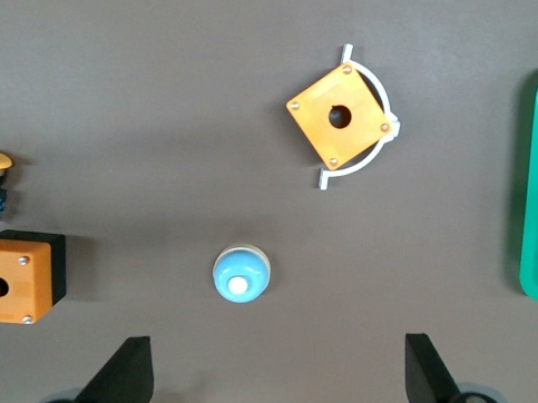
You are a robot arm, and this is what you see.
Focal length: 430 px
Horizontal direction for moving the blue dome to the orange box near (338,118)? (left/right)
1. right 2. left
1.
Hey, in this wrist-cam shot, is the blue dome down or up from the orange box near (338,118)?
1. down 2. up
1.
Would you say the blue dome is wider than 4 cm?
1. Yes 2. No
1.
